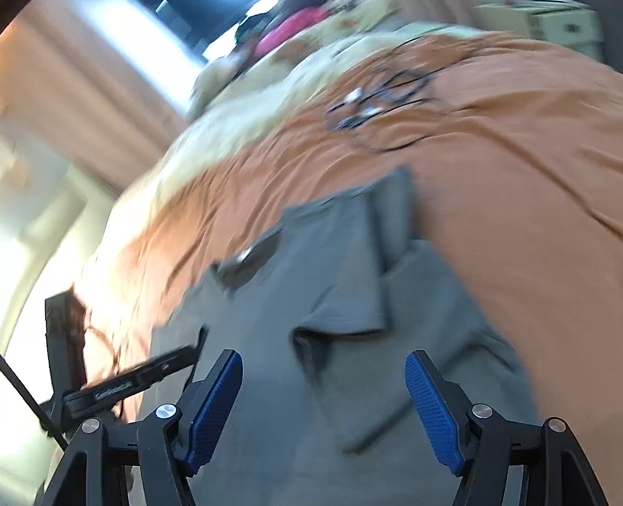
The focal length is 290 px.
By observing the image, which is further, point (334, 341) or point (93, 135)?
point (93, 135)

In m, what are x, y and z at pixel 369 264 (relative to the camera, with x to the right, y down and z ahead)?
(0.054, 0.011, 0.274)

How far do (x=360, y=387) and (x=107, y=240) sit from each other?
125.1 cm

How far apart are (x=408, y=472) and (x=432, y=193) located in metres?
0.29

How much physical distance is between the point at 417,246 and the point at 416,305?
0.201ft

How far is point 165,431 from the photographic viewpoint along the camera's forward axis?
0.202 ft

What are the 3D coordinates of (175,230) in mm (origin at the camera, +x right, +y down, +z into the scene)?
(-364, -67, 729)

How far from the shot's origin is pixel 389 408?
19.7 cm

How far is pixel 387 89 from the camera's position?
49.6 centimetres

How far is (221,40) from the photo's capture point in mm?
1449

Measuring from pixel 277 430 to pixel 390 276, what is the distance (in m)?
0.18

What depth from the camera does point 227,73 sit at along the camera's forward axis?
1.13 m

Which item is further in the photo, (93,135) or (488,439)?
(93,135)

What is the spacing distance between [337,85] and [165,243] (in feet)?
1.95

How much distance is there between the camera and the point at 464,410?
7.0 centimetres

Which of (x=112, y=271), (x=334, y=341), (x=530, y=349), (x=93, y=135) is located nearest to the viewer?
(x=530, y=349)

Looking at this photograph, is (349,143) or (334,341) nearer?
(334,341)

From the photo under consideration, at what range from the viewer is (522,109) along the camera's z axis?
27.7 cm

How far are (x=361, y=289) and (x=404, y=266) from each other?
0.04 metres

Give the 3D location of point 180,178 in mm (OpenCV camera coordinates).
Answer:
(-401, -234, 821)

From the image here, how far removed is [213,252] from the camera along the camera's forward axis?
0.58 metres

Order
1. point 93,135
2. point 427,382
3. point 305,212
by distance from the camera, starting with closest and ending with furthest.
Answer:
point 427,382, point 305,212, point 93,135

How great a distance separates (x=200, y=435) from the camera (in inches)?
2.59
